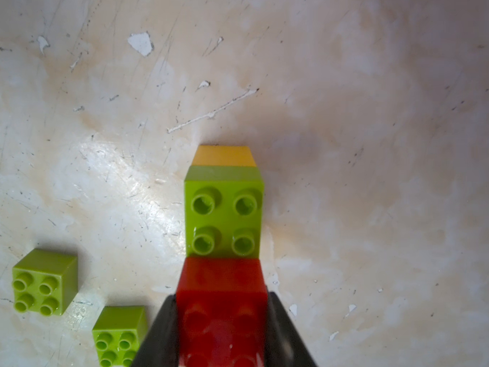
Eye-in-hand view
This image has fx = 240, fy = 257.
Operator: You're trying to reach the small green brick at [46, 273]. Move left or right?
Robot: Pretty sure it's left.
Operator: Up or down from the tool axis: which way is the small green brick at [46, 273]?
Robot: Move the gripper down.
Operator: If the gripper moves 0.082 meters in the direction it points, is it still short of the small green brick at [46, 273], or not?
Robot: No.
